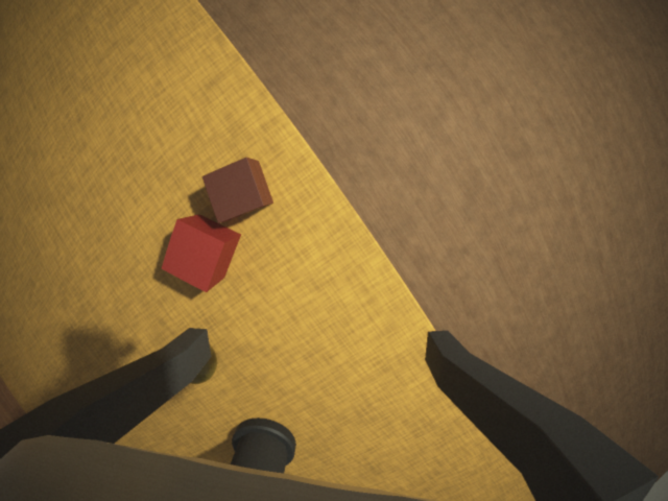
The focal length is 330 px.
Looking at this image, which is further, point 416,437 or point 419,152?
point 419,152

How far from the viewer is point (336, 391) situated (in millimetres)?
388

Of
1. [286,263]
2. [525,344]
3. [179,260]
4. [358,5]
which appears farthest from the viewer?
[525,344]

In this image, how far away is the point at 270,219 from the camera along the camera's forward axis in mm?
349

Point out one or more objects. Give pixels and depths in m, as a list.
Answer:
- block [237, 189]: 0.295 m

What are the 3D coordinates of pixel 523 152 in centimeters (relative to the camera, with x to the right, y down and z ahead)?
(80.5, -41.5, 119.8)

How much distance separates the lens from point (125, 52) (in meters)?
0.31

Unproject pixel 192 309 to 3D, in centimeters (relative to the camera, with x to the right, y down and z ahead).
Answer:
(-17.2, 7.2, 37.1)

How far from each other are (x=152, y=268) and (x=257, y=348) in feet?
0.53

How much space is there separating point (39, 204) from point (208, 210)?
0.30m

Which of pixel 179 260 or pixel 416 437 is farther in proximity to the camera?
pixel 416 437

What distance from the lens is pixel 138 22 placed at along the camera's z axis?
0.30 meters

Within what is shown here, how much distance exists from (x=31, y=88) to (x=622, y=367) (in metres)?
2.70

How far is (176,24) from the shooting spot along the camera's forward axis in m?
0.30

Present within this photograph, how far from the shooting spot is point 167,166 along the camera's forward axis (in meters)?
0.34

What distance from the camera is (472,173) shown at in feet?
4.01

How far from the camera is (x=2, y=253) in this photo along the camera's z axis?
1.203 ft

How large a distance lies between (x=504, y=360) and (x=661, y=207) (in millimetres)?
1321
